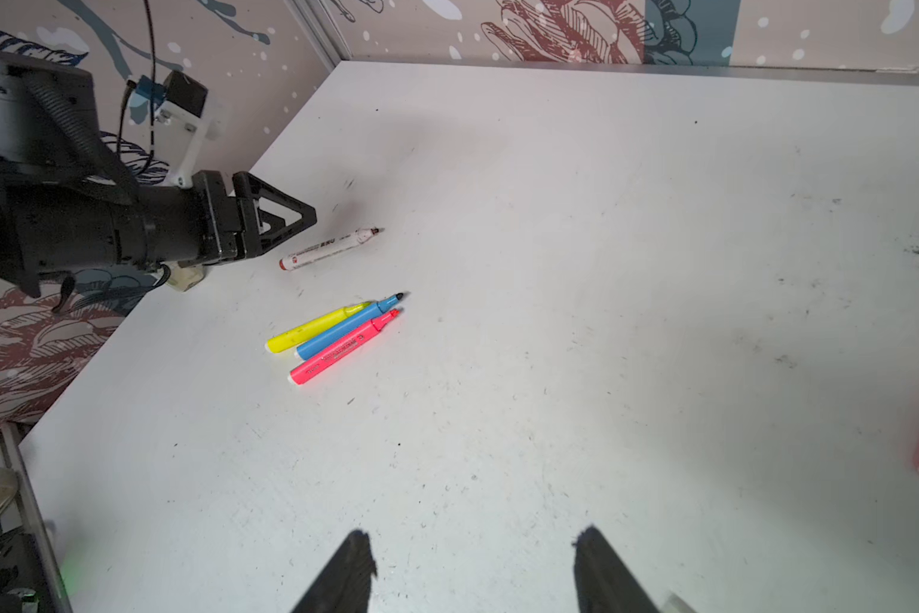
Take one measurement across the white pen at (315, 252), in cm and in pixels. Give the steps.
True size ≈ 12.7 cm
Endpoints: (280, 266), (379, 229)
Size in pixels = sqrt((379 - 280)^2 + (266 - 229)^2) = 106 px
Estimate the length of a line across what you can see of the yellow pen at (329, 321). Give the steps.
True size ≈ 12.2 cm
Endpoints: (267, 349), (372, 302)
Size in pixels = sqrt((372 - 267)^2 + (349 - 302)^2) = 115 px
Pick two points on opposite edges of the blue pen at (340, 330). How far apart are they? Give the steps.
True size ≈ 11.7 cm
Endpoints: (298, 355), (403, 296)
Size in pixels = sqrt((403 - 298)^2 + (355 - 296)^2) = 120 px
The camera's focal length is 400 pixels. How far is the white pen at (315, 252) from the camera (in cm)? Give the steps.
Distance = focal length * true size / size in pixels = 400 * 12.7 / 106 = 47.9 cm
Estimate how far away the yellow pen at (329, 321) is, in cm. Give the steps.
Distance = focal length * true size / size in pixels = 400 * 12.2 / 115 = 42.4 cm
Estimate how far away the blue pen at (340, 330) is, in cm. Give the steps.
Distance = focal length * true size / size in pixels = 400 * 11.7 / 120 = 39.0 cm
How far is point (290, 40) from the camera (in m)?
0.682
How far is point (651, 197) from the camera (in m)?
0.348
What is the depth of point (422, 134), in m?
0.512
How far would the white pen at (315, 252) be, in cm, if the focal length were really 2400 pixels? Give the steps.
Distance = focal length * true size / size in pixels = 2400 * 12.7 / 106 = 287.5 cm
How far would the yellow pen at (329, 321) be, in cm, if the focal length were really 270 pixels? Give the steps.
Distance = focal length * true size / size in pixels = 270 * 12.2 / 115 = 28.6 cm
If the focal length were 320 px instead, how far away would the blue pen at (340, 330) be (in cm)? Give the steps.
Distance = focal length * true size / size in pixels = 320 * 11.7 / 120 = 31.2 cm
